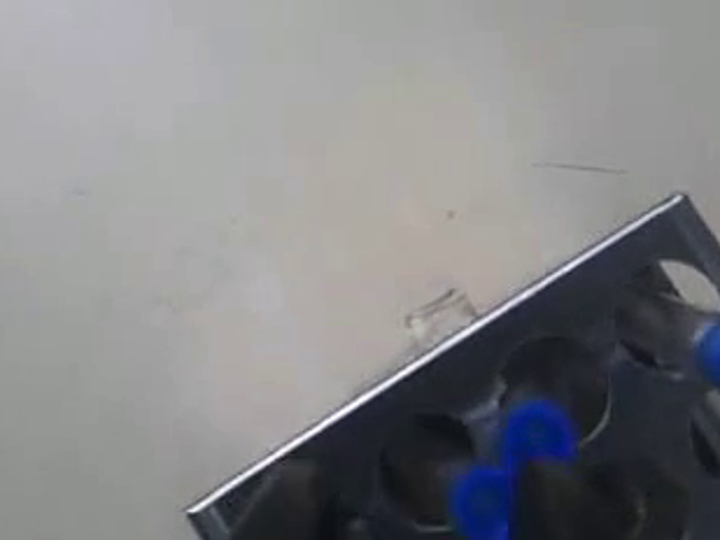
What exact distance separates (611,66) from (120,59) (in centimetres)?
13.2

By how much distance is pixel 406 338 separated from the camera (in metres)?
0.30

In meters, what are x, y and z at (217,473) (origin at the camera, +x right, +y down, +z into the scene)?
(-0.036, 0.051, 0.294)

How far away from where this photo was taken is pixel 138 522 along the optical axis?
29.3 centimetres

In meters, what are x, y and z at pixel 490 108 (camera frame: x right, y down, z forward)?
(0.035, -0.044, 0.305)

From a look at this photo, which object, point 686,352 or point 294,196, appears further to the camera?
point 294,196

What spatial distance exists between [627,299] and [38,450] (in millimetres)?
161

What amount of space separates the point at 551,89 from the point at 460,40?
0.092 ft

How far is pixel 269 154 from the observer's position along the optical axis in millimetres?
305

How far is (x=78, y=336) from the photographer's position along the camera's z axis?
0.30m

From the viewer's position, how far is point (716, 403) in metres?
0.21

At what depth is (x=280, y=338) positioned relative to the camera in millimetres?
298

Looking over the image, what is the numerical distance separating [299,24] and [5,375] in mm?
119

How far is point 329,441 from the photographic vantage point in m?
0.21

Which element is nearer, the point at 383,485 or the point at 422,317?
the point at 383,485

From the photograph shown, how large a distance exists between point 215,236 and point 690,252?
5.34 inches

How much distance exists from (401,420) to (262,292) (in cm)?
9.9

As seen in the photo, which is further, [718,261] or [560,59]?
[560,59]

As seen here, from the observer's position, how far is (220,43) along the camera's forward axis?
310mm

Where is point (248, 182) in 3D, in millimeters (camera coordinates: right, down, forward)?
(-29, -23, 304)

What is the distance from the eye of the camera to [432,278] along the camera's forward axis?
0.30 meters
